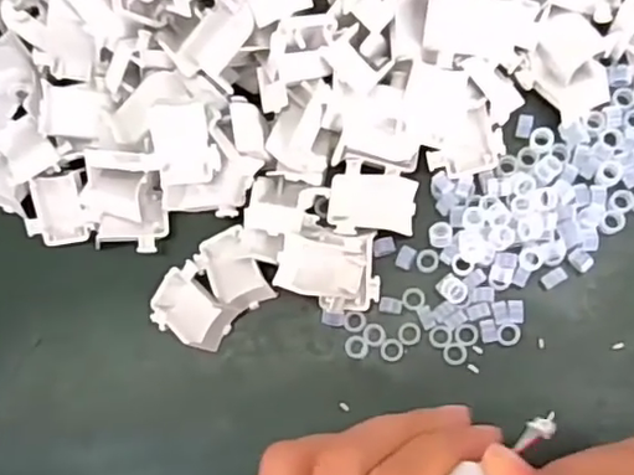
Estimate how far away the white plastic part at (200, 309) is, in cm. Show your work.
Opposite edges: (160, 283), (229, 331)
True span ~ 3.4 cm
Span in the image = sqrt((229 - 160)**2 + (331 - 283)**2) = 84 px
Focal length ~ 710 px
Depth = focal length * true span / span in the image = 710 * 3.4 / 84 = 28.7 cm
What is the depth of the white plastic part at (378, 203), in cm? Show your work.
Opposite edges: (328, 199), (415, 199)
True span ~ 3.4 cm
Span in the image = 415 - 328 = 87 px
Depth = focal length * true span / span in the image = 710 * 3.4 / 87 = 27.7 cm
